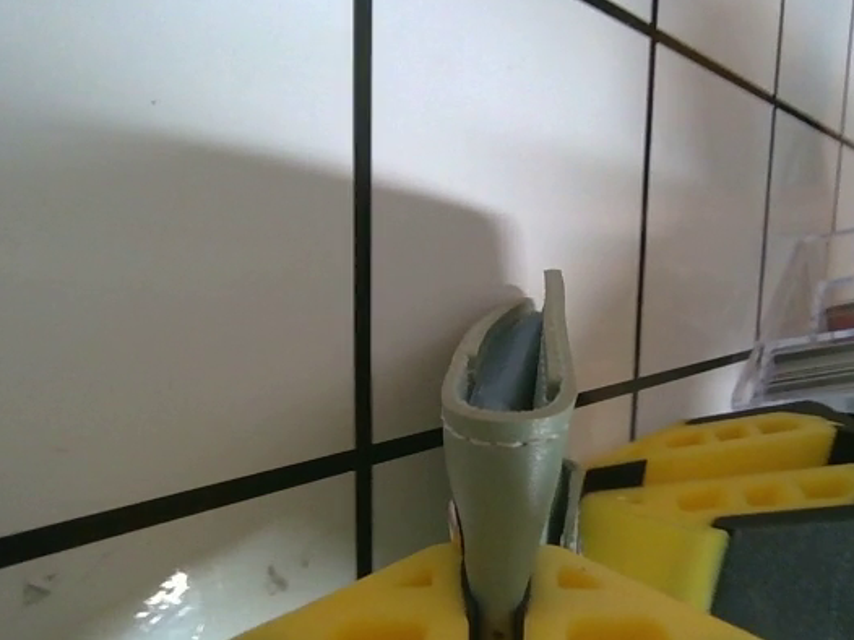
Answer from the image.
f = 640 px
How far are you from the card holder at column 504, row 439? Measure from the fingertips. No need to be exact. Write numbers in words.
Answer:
four centimetres
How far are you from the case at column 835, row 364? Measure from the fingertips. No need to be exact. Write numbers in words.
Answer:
twenty centimetres
